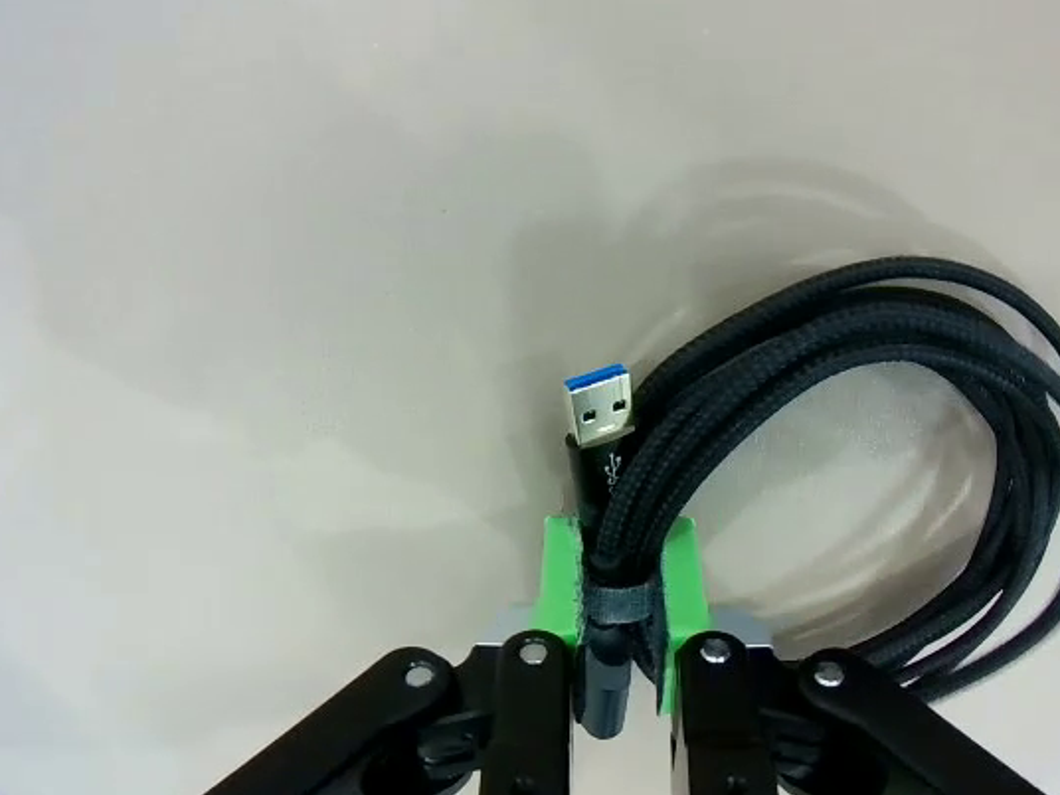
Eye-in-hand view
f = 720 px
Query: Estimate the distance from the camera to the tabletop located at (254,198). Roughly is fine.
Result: 128 mm
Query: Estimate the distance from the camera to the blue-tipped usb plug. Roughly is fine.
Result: 128 mm
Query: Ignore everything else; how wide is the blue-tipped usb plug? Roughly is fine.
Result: 11 mm
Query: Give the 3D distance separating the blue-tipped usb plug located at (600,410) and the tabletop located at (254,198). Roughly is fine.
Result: 81 mm
